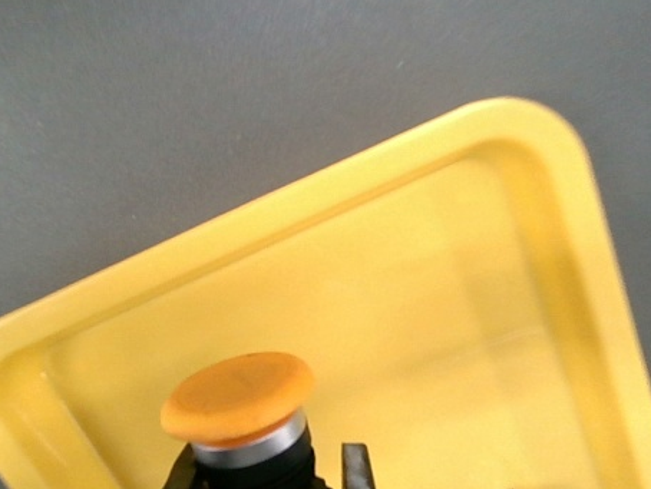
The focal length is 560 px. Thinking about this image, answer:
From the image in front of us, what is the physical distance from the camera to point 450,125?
0.204 meters

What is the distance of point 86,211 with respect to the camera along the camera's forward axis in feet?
0.750

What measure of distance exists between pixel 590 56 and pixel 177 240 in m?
0.180

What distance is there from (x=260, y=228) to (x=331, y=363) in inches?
3.13

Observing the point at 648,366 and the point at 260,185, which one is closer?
the point at 260,185

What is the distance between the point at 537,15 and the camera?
0.227 meters

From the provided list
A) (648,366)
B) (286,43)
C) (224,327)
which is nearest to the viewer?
(286,43)

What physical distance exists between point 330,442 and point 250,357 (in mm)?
122

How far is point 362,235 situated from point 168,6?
117 mm

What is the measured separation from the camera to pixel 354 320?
0.247 m

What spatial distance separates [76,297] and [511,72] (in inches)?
7.56

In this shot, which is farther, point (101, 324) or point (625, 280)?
point (625, 280)

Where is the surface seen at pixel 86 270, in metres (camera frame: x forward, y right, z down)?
(0.234, -0.103, 0.011)

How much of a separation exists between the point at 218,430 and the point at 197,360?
0.127 m

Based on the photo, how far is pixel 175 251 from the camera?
0.204 metres

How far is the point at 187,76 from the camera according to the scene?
220 millimetres

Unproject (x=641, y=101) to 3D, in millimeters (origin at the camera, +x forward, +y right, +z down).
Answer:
(239, 131, -59)

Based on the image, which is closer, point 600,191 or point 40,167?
point 40,167

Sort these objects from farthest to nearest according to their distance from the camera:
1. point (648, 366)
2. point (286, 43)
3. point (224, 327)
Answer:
point (648, 366)
point (224, 327)
point (286, 43)

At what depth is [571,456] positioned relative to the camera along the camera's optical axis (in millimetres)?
275

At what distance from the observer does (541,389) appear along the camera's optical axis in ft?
0.867

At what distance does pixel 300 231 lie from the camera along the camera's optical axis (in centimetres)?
23.5

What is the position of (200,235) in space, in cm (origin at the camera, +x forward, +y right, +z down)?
(20.4, -4.6, -0.3)
